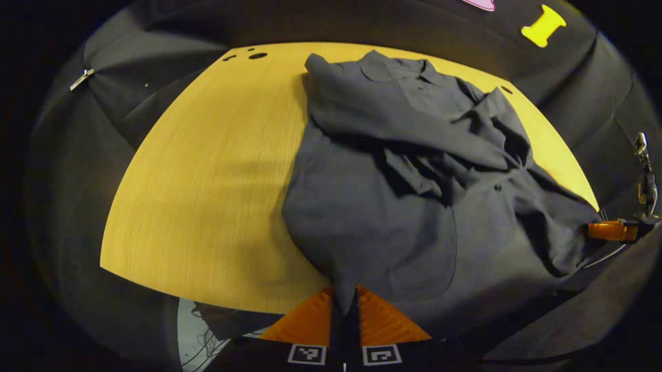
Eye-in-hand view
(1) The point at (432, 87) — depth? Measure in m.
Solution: Around 0.409 meters
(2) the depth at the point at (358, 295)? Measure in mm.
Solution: Around 117 millimeters
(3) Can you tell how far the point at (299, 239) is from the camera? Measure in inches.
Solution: Around 7.5 inches
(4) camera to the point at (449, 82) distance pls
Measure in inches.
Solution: Around 17.0 inches
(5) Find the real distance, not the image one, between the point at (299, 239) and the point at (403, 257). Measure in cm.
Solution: Around 9.8 centimeters
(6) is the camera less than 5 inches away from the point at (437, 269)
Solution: Nope
